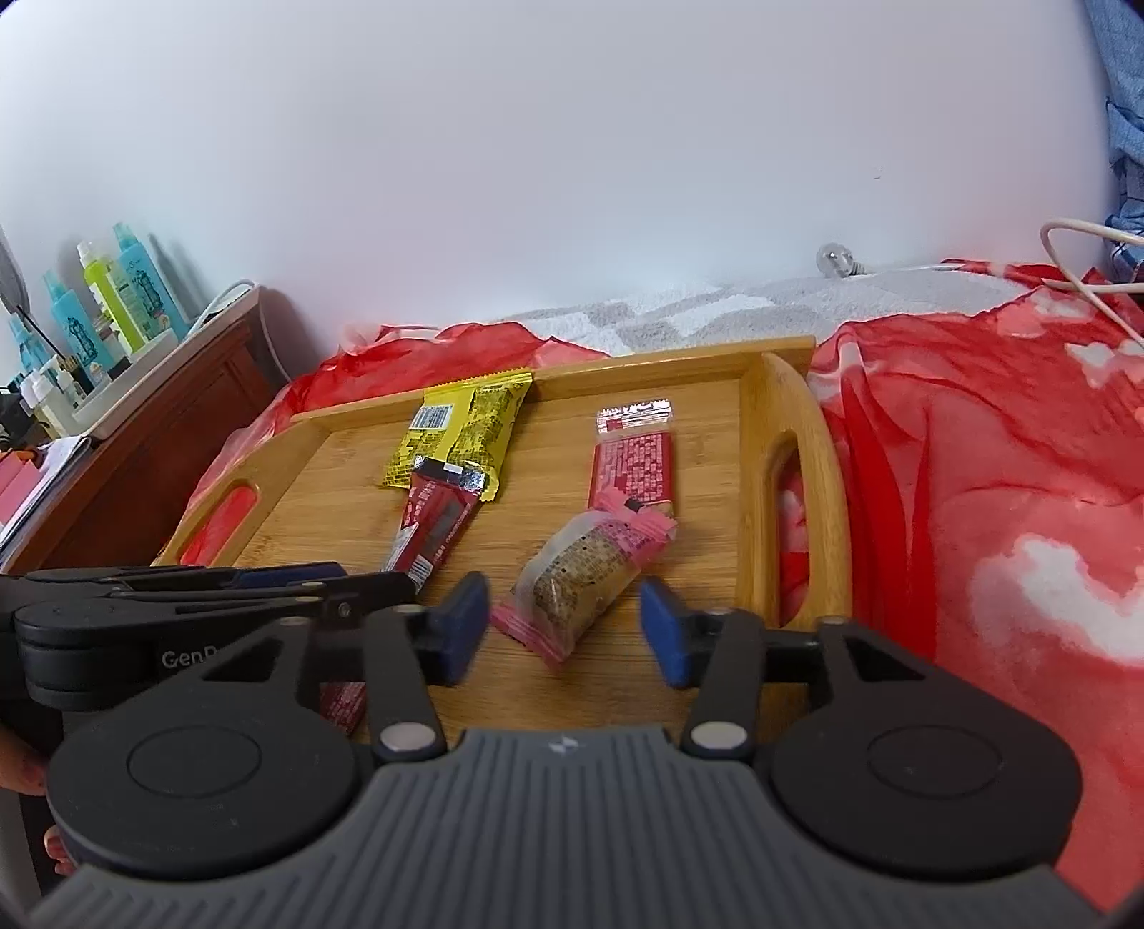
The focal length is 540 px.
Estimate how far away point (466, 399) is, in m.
0.30
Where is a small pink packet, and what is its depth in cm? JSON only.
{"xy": [601, 549], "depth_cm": 17.5}
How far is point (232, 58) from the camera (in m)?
0.38
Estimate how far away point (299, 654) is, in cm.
7.3
